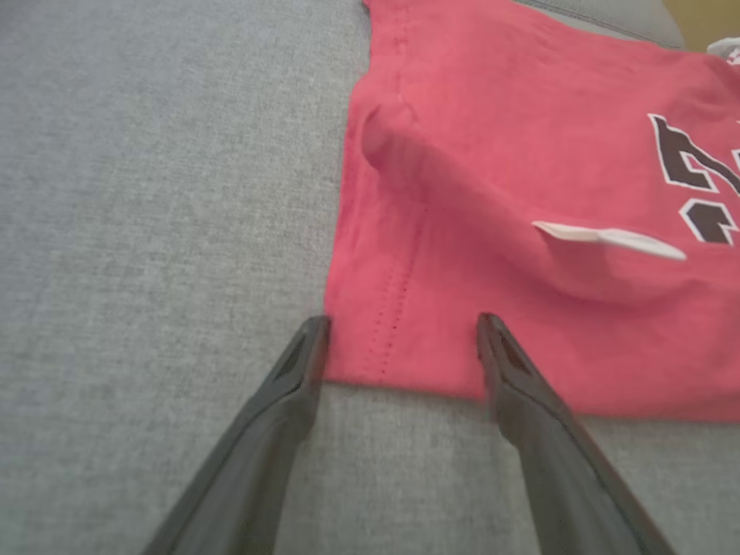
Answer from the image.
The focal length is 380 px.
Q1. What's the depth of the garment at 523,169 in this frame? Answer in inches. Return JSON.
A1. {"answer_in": 5.5}

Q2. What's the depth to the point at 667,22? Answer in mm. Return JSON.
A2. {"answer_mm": 483}

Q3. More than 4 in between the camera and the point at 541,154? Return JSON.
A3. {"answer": true}

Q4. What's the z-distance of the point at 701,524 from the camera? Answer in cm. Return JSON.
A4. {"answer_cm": 9.2}

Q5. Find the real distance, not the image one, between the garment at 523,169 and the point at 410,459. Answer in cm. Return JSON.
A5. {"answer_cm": 11.1}

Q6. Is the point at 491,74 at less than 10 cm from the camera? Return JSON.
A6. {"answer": false}

